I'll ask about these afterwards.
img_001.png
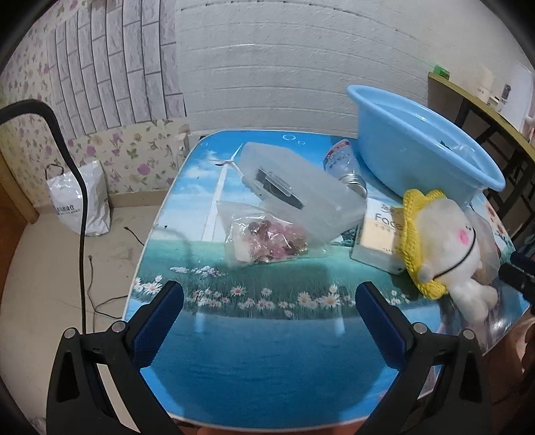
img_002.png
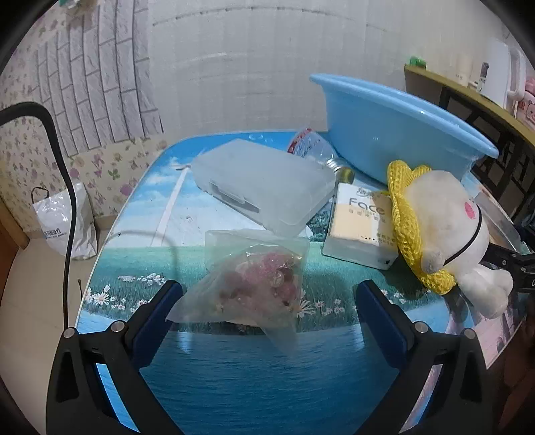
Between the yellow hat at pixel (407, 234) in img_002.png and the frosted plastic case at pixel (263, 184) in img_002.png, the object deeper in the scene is the frosted plastic case.
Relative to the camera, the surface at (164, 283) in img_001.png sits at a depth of 14.0cm.
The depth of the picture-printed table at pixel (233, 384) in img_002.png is 7.7cm.
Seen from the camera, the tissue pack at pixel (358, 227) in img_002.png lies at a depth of 11.9cm.
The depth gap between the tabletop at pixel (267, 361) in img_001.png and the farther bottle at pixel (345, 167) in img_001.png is 8.5cm.
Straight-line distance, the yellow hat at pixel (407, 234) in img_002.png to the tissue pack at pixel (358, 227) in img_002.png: 3.5cm.
